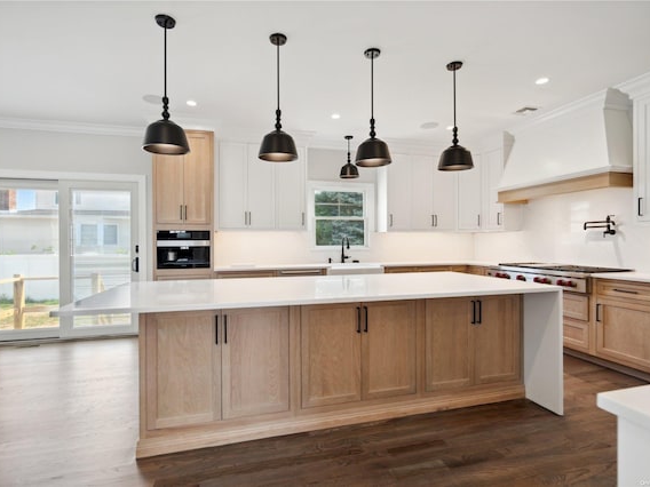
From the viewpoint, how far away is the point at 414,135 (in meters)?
5.22

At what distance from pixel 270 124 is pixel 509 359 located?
11.7 feet

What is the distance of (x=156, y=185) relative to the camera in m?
4.23

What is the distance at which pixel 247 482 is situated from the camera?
1906mm

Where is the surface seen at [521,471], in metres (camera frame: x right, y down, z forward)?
(1.04, 1.21, 2.02)

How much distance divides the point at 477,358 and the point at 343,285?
1.14 metres

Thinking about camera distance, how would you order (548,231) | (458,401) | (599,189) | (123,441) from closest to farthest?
(123,441) < (458,401) < (599,189) < (548,231)

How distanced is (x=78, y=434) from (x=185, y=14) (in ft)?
9.05

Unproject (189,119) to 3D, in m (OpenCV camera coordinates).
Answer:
(-1.57, -1.44, 4.30)

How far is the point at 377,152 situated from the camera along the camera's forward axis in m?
2.68

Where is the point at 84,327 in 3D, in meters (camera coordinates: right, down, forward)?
(-3.01, 1.05, 4.60)

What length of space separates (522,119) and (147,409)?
4.87m

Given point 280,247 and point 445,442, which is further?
point 280,247

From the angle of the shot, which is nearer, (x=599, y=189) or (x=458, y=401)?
(x=458, y=401)

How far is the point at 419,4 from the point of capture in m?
2.32

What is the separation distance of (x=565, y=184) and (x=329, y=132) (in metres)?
2.84

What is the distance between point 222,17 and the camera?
7.91 feet

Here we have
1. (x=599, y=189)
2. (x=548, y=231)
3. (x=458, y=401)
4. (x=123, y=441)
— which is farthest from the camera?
(x=548, y=231)

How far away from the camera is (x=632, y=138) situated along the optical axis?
3827mm

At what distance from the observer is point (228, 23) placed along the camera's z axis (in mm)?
2469

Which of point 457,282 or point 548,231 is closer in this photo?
point 457,282

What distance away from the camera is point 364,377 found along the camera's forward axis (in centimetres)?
258

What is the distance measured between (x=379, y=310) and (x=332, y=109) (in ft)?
8.13
